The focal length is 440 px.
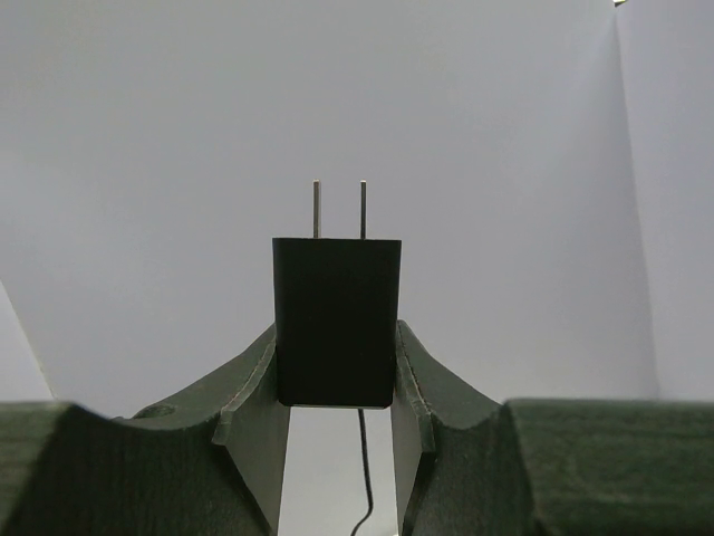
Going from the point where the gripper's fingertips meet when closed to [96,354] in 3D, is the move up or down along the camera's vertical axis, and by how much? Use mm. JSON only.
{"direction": "down", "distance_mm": 113}

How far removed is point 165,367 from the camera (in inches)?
29.07

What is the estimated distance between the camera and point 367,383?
0.112 meters

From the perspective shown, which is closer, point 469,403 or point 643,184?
point 469,403

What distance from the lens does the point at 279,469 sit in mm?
113

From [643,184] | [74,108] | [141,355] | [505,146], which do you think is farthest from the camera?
[643,184]

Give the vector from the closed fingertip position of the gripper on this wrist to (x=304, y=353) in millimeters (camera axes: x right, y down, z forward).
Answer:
(-8, 1, -38)

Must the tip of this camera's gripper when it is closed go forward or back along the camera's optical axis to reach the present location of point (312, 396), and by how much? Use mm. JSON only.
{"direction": "back", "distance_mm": 37}

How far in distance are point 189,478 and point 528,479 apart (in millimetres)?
44

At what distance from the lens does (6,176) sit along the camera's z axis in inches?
25.05

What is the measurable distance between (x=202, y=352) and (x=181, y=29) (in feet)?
1.698

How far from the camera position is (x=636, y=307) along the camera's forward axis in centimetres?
101.8

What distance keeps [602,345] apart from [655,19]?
0.677 metres

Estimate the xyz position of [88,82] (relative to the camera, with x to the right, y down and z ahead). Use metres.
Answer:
(-0.405, -0.285, 0.644)

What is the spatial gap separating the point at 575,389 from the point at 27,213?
111.4 cm

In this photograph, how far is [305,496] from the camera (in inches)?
33.25

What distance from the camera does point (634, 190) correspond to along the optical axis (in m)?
0.969

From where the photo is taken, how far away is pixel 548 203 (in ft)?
2.969

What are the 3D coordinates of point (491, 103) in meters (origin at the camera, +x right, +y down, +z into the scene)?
(0.250, -0.325, 0.831)

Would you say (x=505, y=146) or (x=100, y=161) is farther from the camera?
(x=505, y=146)

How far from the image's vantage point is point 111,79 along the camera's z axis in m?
0.651

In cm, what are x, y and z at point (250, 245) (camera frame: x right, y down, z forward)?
(-18.9, -4.8, 74.8)

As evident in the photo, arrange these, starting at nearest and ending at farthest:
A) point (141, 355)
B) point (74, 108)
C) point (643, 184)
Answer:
point (74, 108), point (141, 355), point (643, 184)

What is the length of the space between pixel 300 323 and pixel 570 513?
0.282 ft

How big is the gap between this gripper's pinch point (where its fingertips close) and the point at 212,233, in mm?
632

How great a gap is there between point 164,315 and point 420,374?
2.358 ft

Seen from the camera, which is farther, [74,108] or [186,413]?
[74,108]
